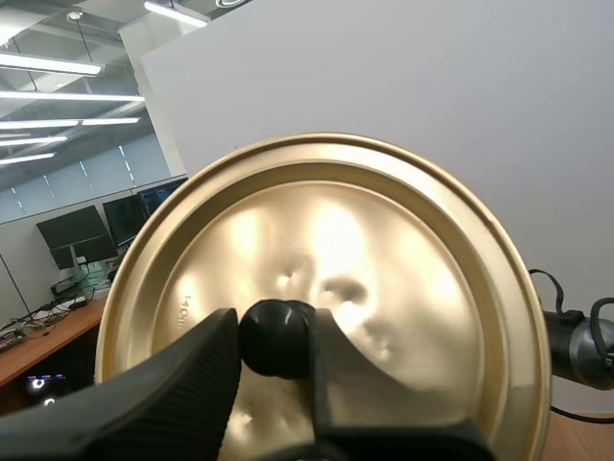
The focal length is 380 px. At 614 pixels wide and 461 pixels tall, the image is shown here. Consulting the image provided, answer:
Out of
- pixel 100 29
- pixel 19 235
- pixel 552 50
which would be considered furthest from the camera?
pixel 100 29

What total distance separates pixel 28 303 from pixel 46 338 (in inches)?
26.91

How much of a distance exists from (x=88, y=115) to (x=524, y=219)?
4.642 meters

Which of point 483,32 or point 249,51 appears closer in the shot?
point 483,32

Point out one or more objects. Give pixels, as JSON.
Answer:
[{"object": "golden lid", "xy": [384, 250]}]

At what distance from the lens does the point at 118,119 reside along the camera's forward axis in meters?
4.219

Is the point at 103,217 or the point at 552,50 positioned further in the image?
the point at 103,217

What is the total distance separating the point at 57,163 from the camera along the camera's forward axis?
12.666 ft

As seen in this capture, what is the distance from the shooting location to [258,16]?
57.9cm

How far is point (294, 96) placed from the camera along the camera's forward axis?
60.0 centimetres

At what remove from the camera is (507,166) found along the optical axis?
0.535m

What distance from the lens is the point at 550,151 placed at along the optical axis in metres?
0.513

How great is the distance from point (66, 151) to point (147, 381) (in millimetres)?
4726

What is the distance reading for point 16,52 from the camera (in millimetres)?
3510

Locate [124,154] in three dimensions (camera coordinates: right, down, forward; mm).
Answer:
(-2177, -867, 4259)

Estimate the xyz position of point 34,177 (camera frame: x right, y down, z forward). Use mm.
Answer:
(-2812, -527, 3710)

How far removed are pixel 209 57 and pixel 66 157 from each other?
414.0 cm

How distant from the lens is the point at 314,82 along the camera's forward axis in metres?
0.584
